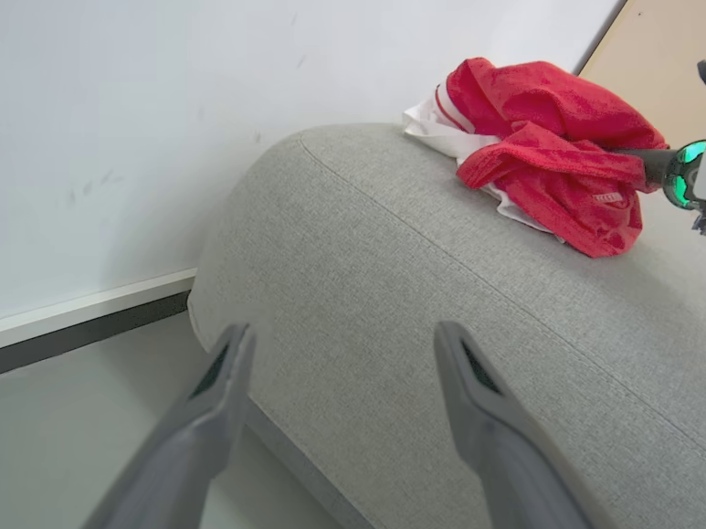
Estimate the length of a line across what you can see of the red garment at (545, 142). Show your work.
Real span ≈ 18.4 cm
Edge pixels: (446, 84), (637, 196)
Apparent span = √((637 − 446)² + (196 − 84)²) = 221 px
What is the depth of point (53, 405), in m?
0.448
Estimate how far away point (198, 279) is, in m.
0.433
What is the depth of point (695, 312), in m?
0.335
